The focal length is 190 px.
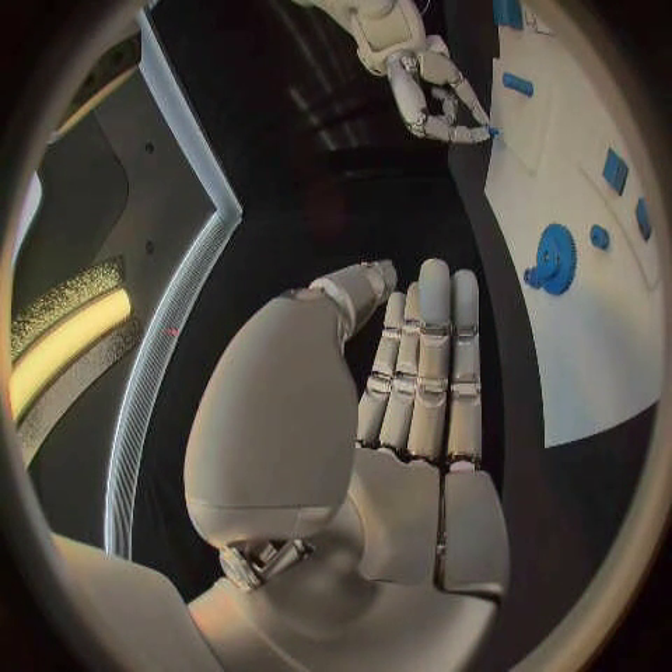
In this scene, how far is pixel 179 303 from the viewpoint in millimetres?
999
